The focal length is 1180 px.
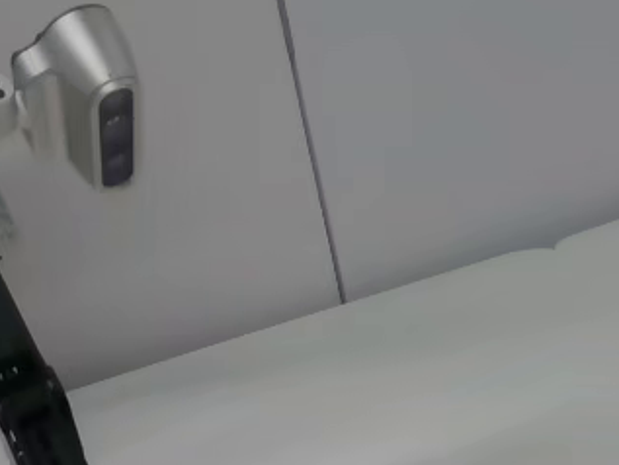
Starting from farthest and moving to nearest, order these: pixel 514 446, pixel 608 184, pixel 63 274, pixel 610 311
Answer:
pixel 608 184 → pixel 63 274 → pixel 610 311 → pixel 514 446

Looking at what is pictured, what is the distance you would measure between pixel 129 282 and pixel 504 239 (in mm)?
293

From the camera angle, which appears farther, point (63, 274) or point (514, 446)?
point (63, 274)

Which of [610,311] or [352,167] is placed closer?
[610,311]

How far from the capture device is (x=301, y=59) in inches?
33.47

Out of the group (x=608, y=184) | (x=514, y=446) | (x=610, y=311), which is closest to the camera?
(x=514, y=446)

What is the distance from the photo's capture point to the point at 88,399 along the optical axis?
78.1 centimetres

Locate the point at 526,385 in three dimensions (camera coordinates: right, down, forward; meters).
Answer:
(0.118, 0.083, 0.636)

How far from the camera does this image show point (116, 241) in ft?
2.726

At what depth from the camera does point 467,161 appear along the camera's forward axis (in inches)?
35.50

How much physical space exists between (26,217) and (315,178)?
20.6 centimetres

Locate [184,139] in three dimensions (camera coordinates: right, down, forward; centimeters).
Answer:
(-8.7, -6.5, 83.4)

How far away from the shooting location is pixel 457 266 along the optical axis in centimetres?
91.3

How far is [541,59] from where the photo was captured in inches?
35.70

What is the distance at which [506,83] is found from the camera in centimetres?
90.1

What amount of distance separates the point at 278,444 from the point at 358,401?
0.201 ft

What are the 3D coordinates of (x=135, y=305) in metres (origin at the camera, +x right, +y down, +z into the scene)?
(-0.124, 0.052, 0.843)

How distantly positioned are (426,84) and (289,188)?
12.8 cm

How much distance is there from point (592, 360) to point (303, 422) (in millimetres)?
164

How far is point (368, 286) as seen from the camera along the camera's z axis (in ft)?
2.929

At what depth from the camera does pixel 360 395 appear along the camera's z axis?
2.219ft

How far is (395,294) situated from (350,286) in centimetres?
4.3

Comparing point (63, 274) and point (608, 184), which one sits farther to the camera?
point (608, 184)
